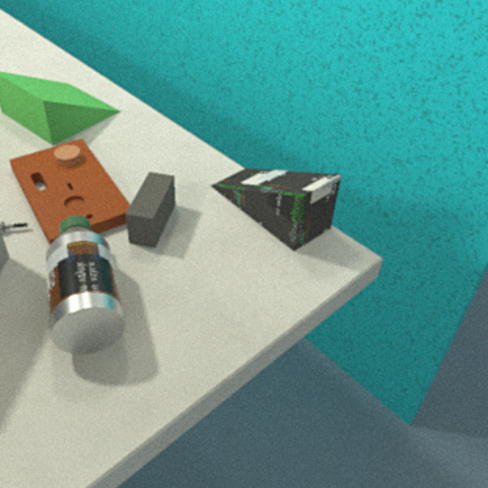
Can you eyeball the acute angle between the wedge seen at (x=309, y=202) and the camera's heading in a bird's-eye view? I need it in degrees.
44

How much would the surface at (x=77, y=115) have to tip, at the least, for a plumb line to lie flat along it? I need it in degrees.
0

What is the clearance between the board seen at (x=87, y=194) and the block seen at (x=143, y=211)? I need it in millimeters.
6

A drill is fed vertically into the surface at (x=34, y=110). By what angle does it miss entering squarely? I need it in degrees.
90

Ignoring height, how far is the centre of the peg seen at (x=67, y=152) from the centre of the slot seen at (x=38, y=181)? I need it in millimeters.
47

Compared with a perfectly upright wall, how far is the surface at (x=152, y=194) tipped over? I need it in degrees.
90

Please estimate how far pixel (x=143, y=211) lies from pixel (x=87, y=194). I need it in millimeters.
90

